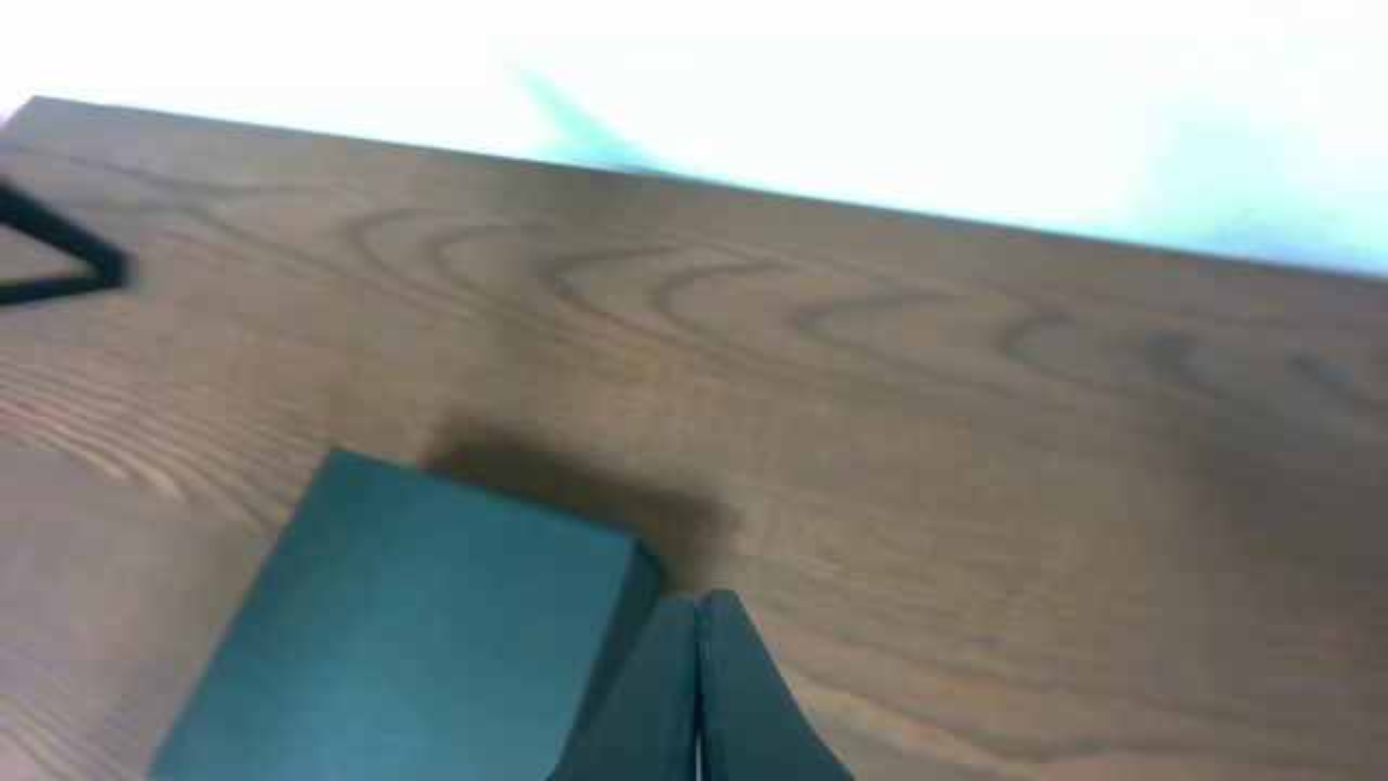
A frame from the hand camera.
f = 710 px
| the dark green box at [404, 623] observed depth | 14.1 inches |
